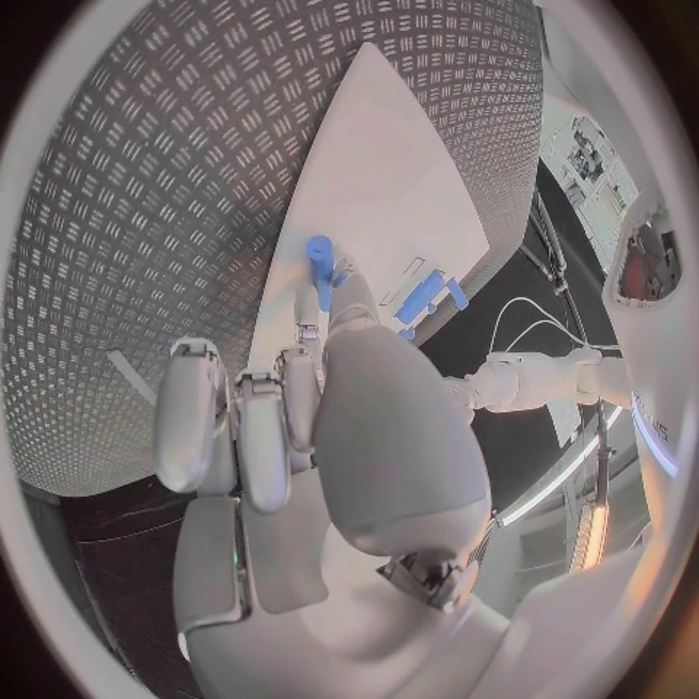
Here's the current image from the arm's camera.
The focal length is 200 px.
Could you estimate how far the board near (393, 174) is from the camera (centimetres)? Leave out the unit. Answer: 9.4
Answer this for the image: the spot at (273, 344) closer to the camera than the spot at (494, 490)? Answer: Yes
